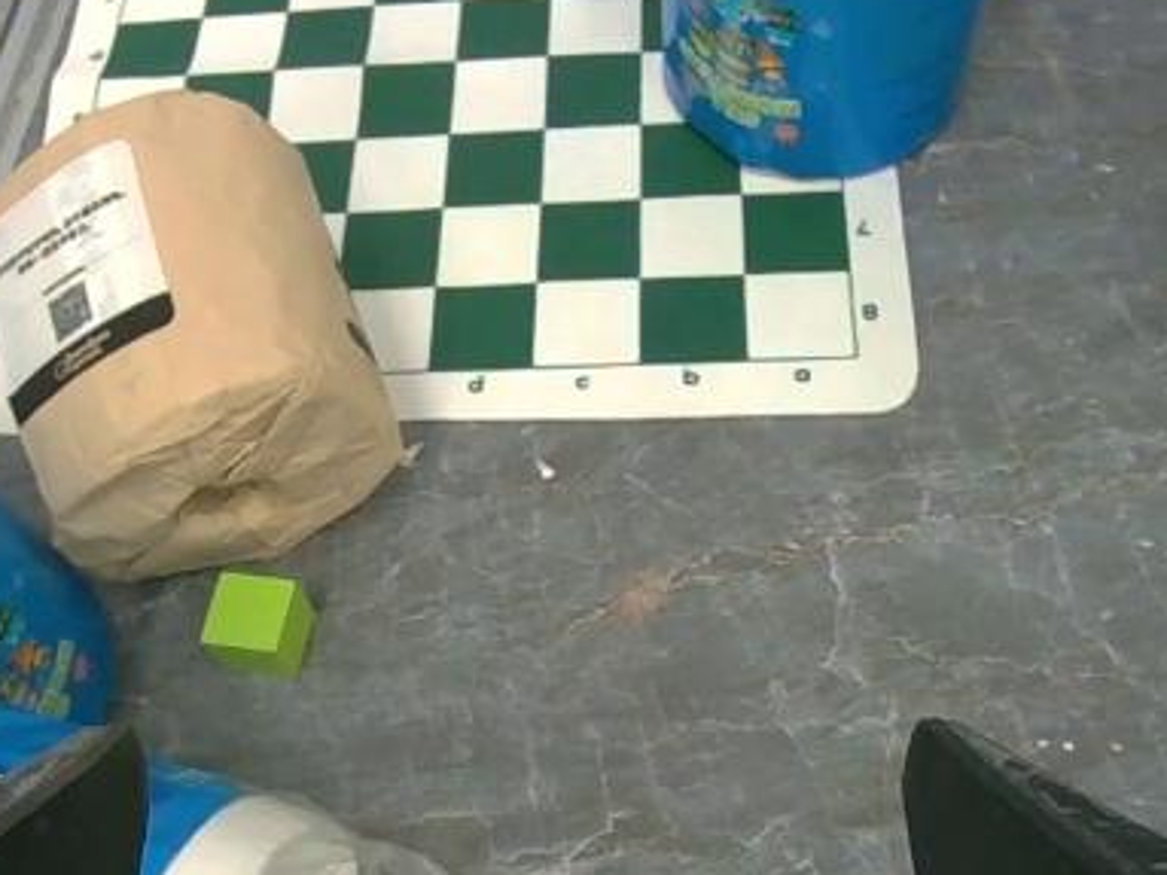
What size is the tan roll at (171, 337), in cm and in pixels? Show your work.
True size ≈ 14.1 cm
Edges: (91, 113), (251, 558)
Apparent size = √((251 − 91)² + (558 − 113)²) = 473 px
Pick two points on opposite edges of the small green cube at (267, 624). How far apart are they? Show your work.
True size ≈ 3.1 cm
Edges: (208, 615), (310, 632)
Apparent size = √((310 − 208)² + (632 − 615)²) = 103 px
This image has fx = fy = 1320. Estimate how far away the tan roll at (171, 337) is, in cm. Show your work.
Depth = focal length × true size / apparent size = 1320 × 14.1 / 473 = 39.3 cm
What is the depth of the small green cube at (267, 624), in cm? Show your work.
Depth = focal length × true size / apparent size = 1320 × 3.1 / 103 = 39.7 cm
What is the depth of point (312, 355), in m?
0.367
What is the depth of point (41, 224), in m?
0.388
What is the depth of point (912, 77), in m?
0.445
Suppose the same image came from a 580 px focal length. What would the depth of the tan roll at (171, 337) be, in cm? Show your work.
Depth = focal length × true size / apparent size = 580 × 14.1 / 473 = 17.3 cm
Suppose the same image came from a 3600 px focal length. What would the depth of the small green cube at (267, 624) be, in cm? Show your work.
Depth = focal length × true size / apparent size = 3600 × 3.1 / 103 = 108.3 cm
